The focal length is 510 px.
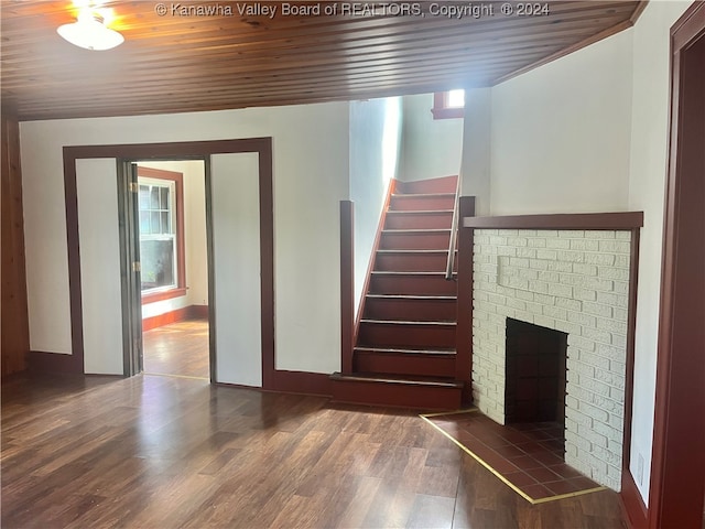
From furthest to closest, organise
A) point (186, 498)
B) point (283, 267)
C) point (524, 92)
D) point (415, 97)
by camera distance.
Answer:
point (415, 97) → point (283, 267) → point (524, 92) → point (186, 498)

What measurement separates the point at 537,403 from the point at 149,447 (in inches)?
102

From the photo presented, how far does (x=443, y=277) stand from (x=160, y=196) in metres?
4.21

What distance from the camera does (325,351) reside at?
408cm

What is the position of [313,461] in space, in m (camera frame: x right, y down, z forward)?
(-0.23, 1.15, 2.96)

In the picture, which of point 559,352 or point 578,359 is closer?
point 578,359

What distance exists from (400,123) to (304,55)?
11.0ft

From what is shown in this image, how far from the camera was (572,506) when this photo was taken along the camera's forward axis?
2.47 metres

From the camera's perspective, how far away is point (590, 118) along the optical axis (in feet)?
9.00

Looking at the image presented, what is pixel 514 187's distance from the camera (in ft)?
11.1

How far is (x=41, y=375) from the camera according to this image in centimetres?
466

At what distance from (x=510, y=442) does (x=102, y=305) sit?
3.65 m

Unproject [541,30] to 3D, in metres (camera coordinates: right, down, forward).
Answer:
(0.98, -1.22, 2.63)

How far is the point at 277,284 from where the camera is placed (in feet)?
13.6

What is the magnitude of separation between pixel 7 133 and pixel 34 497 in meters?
3.42

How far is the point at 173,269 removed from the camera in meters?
7.03

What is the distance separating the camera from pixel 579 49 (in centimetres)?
280

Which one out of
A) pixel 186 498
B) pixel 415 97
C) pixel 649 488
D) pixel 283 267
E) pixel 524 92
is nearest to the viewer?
pixel 649 488

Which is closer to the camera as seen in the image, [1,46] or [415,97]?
[1,46]

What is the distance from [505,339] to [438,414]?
73 cm

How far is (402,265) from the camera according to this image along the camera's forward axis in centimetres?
486

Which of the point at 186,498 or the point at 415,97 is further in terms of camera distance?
the point at 415,97

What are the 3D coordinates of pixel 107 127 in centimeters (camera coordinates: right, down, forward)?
(-216, -121, 445)
